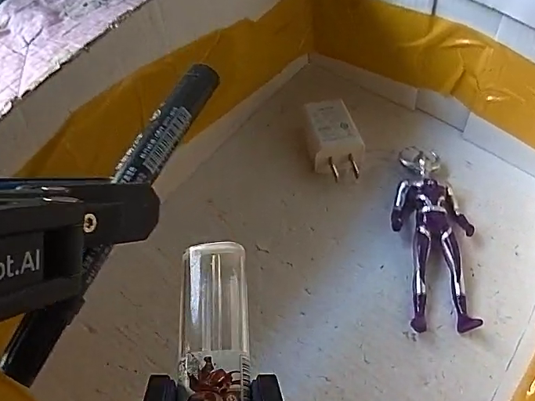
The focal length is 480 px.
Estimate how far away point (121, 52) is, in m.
0.200
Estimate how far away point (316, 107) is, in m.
0.285
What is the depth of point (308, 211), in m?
0.272
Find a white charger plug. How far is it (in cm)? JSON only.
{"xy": [335, 142], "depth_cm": 26.9}
